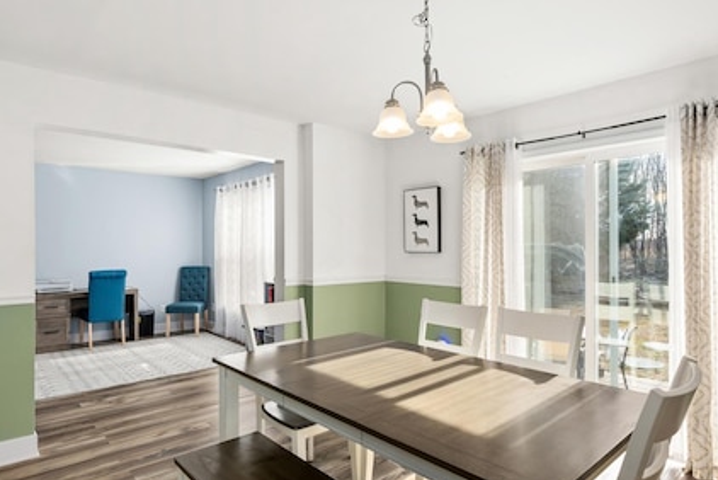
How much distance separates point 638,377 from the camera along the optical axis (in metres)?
3.10

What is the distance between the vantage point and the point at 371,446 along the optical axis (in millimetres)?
1383

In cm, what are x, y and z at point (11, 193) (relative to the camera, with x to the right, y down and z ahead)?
(-215, -29, 283)

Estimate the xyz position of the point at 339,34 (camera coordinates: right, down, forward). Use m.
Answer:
(-0.11, -1.10, 2.48)

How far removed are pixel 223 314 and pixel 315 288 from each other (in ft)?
9.94

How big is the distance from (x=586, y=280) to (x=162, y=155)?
4.80 m

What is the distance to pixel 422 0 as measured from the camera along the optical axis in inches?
84.0

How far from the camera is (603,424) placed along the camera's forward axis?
1418 mm

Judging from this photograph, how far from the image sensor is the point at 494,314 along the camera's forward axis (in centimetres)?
368

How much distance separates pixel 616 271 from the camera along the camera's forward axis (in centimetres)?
319

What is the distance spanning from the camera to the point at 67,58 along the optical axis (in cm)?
277

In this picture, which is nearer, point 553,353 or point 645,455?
point 645,455

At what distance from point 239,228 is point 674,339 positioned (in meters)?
5.21

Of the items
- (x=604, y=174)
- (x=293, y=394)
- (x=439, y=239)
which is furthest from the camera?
(x=439, y=239)

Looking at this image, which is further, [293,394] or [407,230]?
[407,230]

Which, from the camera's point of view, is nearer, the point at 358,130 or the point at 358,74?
the point at 358,74

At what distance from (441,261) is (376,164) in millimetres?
1228

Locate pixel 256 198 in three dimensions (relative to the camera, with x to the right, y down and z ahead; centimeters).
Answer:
(-138, -56, 616)

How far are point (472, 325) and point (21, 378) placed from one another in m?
2.78

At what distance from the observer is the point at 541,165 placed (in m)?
3.59

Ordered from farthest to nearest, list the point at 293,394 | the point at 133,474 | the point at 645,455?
the point at 133,474
the point at 293,394
the point at 645,455

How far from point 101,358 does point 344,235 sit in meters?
3.37

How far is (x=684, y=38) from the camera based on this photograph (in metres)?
2.51
